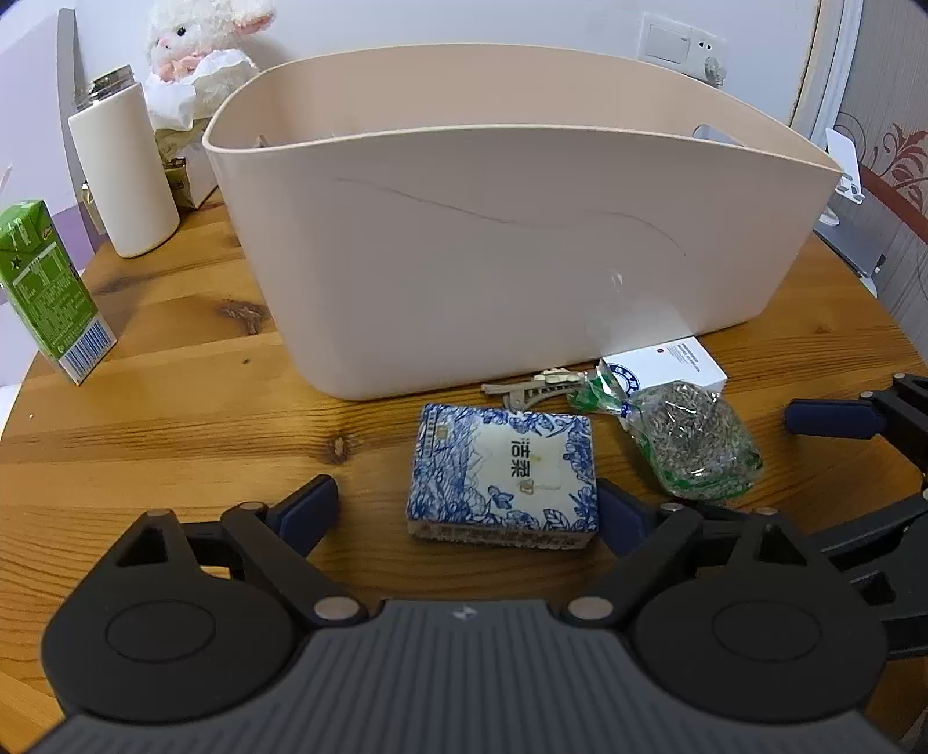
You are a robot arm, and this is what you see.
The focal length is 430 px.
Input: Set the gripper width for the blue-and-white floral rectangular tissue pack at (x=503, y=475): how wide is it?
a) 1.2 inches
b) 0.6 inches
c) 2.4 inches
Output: c
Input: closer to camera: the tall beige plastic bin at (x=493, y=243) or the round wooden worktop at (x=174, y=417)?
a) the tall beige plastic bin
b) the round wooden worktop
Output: a
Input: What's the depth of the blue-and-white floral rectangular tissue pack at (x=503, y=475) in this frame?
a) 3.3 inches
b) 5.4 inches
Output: b
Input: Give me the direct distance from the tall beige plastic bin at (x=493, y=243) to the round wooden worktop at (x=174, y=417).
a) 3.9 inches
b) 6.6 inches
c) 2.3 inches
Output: b
